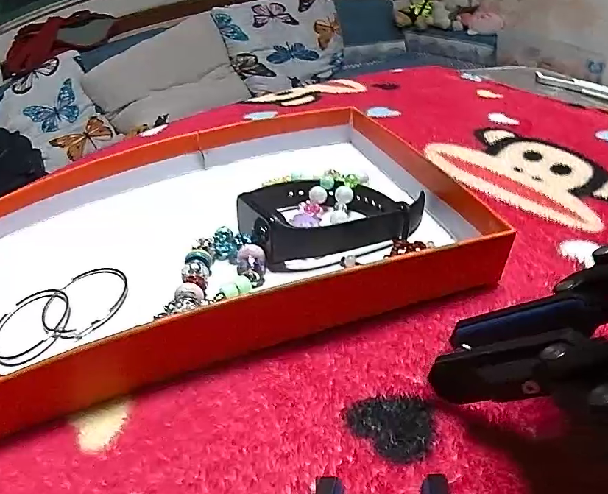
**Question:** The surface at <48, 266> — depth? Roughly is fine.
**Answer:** approximately 25cm

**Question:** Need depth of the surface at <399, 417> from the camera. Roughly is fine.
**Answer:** approximately 15cm

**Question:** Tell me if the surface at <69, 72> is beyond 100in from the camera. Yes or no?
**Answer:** no

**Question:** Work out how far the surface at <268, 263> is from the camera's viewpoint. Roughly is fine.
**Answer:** approximately 22cm

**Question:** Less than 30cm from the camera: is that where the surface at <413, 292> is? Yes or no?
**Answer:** yes

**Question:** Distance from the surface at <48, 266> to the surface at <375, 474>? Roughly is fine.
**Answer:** approximately 22cm

